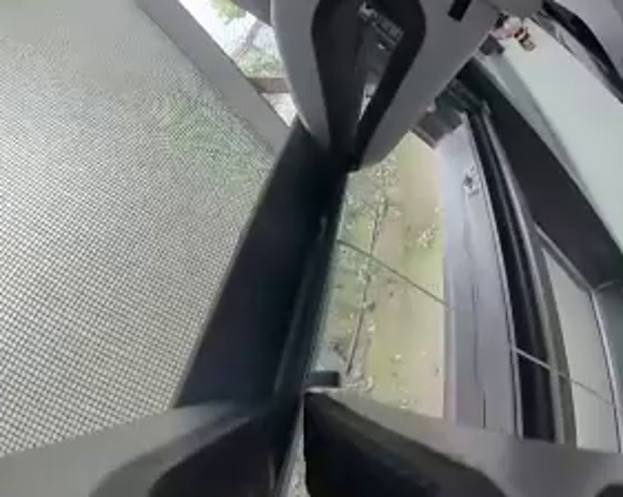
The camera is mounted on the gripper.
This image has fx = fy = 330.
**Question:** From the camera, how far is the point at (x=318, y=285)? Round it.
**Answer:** Roughly 14 cm

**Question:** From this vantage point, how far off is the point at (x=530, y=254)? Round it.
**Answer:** Roughly 29 cm

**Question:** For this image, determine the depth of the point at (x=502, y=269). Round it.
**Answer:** Roughly 30 cm

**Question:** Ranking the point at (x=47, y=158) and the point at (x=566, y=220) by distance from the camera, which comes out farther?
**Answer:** The point at (x=566, y=220)

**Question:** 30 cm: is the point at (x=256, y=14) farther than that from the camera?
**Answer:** Yes

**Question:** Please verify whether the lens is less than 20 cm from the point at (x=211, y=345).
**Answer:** Yes

